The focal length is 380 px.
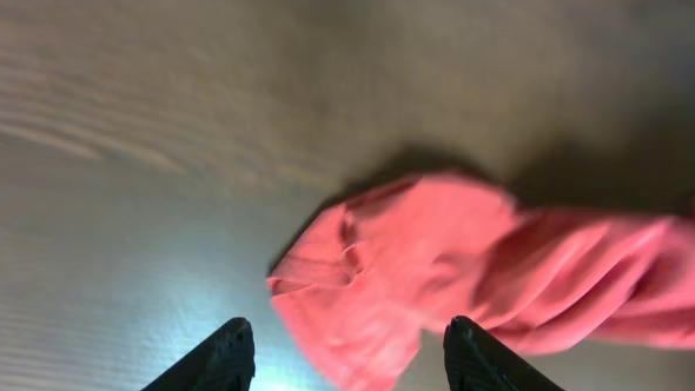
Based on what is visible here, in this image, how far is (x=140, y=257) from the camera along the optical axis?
29.5 cm

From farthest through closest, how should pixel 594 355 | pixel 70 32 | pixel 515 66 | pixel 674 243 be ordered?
pixel 594 355 → pixel 515 66 → pixel 70 32 → pixel 674 243

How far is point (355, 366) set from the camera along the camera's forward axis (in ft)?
1.082

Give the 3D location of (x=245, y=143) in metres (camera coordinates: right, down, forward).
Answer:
(-0.082, -0.042, 0.311)

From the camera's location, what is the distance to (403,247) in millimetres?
313

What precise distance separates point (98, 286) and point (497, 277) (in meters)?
0.311

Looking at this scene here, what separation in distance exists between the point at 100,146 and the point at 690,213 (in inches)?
22.86

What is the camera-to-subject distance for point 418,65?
0.342 meters

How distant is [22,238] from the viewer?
0.277 metres

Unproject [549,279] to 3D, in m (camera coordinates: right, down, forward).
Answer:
(0.150, 0.063, 0.281)

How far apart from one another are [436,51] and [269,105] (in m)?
0.158

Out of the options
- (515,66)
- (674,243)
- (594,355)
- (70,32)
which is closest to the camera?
(674,243)

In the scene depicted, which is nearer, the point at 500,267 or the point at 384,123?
the point at 500,267

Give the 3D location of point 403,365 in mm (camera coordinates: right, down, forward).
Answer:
(51, 154, 342)

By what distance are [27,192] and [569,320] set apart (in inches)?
16.50

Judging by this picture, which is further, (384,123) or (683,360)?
(683,360)

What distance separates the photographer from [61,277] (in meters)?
0.283

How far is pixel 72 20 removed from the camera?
0.283m

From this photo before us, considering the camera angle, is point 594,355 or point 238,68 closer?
point 238,68

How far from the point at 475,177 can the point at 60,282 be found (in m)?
0.350

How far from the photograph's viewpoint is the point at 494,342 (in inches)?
2.97

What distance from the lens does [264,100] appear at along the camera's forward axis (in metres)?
0.314

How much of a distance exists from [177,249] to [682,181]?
51.5cm
